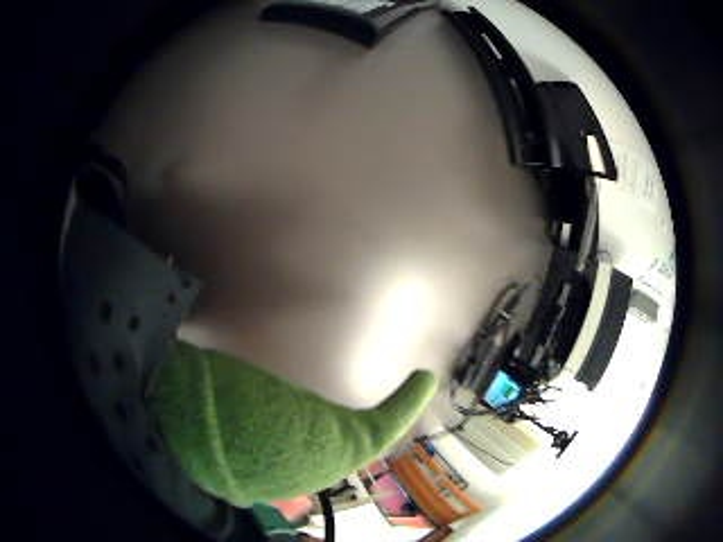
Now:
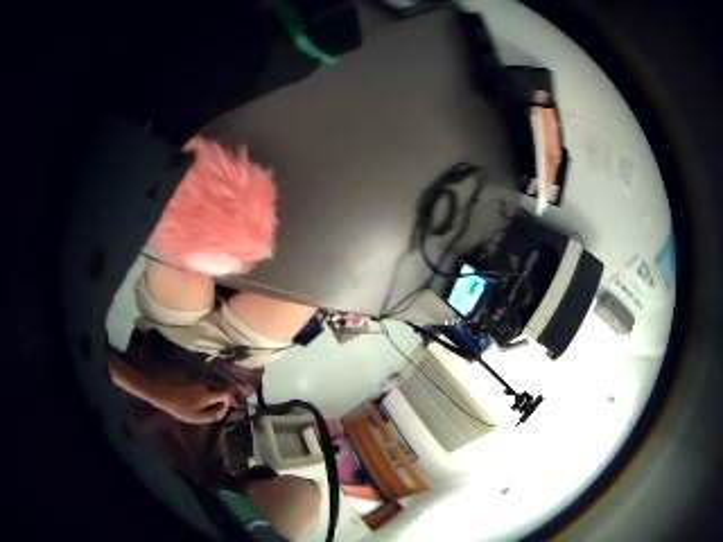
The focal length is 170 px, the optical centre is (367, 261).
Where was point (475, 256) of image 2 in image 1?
[512, 343]
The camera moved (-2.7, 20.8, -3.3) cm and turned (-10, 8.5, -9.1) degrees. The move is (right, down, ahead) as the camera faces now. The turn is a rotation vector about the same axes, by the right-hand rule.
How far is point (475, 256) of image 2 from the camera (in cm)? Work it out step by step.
Match in image 1: (512, 343)
Lens distortion: too large to triangulate
Depth ~ 42.5 cm
